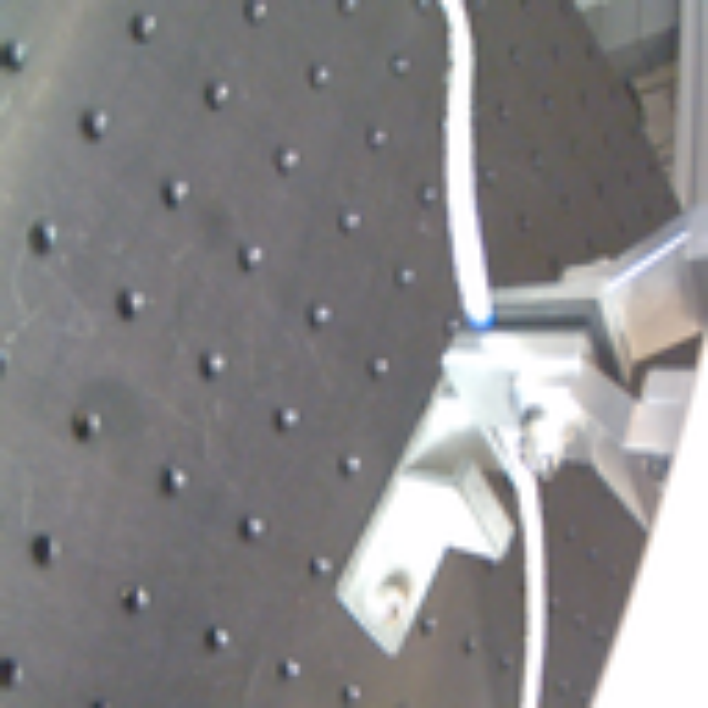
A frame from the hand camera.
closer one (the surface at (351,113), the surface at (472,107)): The surface at (351,113).
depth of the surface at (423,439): 18.8 cm.
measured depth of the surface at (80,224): 12.9 cm.
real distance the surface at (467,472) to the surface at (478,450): 3.3 cm.
